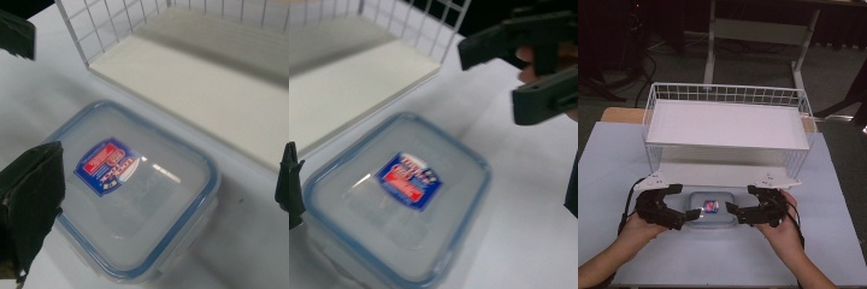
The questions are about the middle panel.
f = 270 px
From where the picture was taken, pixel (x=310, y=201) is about 13.9cm away.
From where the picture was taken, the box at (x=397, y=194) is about 16.0cm away.
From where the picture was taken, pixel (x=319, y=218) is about 13.5cm away.
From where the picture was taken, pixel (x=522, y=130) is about 36.5cm away.
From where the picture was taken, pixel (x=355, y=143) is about 18.4cm away.
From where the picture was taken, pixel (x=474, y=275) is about 20.0cm away.
